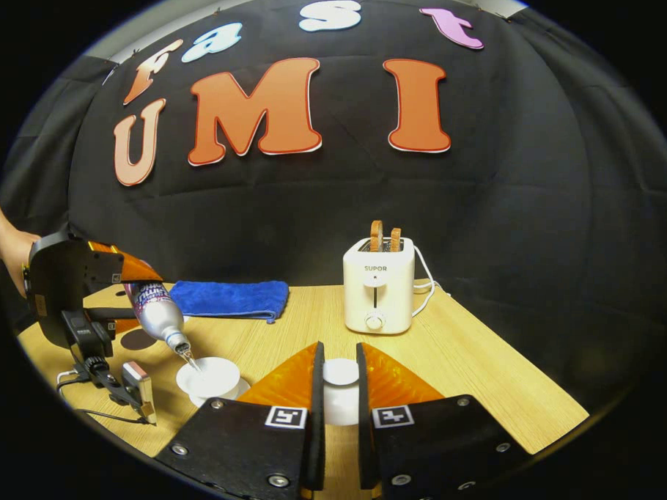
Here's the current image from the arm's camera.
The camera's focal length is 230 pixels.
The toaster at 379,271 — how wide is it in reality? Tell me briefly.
About 11.3 centimeters, judging by the image.

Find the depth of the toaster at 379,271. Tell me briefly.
Maybe 35.1 centimeters.

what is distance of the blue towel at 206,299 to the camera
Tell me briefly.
About 49.8 centimeters from the camera.

